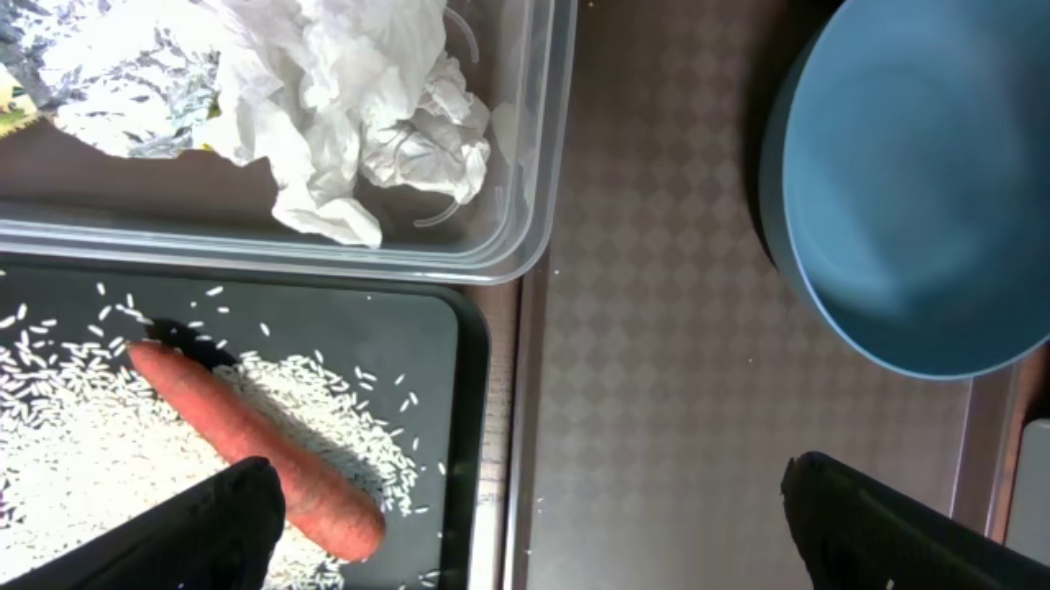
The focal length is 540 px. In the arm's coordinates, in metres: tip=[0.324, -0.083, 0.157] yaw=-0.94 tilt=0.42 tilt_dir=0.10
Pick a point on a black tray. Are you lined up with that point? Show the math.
Black tray: pixel (447, 353)
Where the gripper would land: (450, 333)
Offset right in the image ≈ -0.002 m
Offset up in the image ≈ -0.010 m
Image right, in the arm's axes = (cos(yaw), sin(yaw)) = (cos(-0.94), sin(-0.94)) = (0.590, -0.808)
Image up, in the arm's axes = (-sin(yaw), cos(yaw)) = (0.808, 0.590)
Move = offset right × image right + offset up × image up = -0.002 × (0.590, -0.808) + (-0.010) × (0.808, 0.590) = (-0.009, -0.004) m
Goal = tip + move = (0.324, -0.083) + (-0.009, -0.004) = (0.315, -0.087) m
Length of the move = √((-0.009)² + (-0.004)²) = 0.010 m
Lined up (within 0.02 m)? 0.010 < 0.02, so yes
